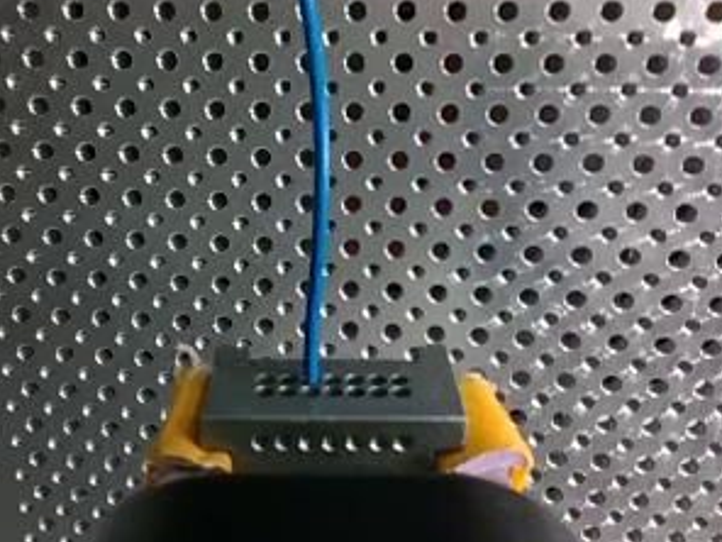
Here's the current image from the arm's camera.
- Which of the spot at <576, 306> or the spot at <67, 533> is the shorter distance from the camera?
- The spot at <576, 306>
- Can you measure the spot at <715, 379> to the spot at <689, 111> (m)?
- 0.12 m
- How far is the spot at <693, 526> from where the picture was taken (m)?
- 0.36 m
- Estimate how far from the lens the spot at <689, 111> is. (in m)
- 0.31 m
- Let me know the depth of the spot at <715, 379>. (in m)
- 0.34 m
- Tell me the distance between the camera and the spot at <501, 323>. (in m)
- 0.34 m
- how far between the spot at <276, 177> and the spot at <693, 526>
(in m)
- 0.26 m
